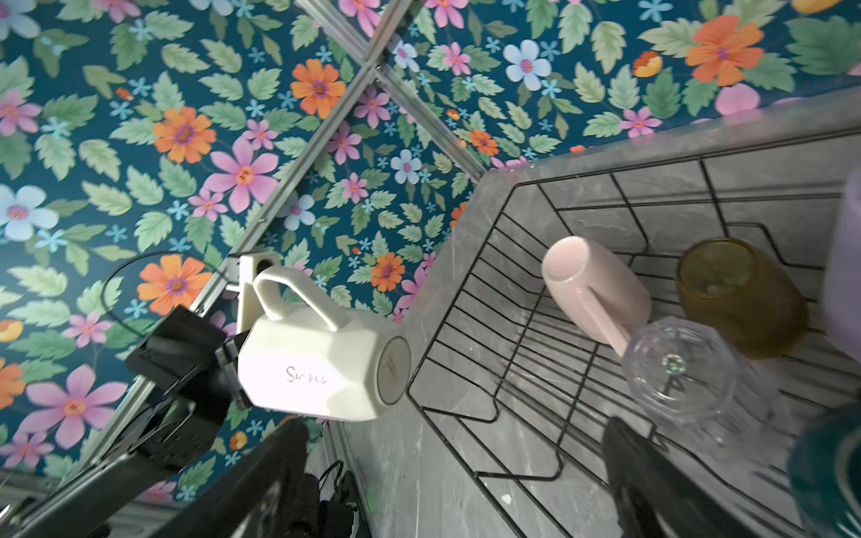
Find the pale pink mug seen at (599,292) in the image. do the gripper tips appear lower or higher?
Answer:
Lower.
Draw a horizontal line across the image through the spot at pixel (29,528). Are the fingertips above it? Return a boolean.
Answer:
True.
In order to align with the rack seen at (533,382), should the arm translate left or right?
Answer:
Right.
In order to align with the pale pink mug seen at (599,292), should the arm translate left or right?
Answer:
Right.
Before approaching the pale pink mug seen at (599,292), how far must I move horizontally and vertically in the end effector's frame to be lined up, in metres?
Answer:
Right 0.142m / down 0.066m.
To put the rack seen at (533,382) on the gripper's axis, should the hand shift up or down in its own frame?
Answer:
Down.
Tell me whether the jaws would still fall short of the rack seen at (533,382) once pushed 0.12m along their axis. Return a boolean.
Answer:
True
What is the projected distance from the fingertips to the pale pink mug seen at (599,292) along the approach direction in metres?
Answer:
0.177m.
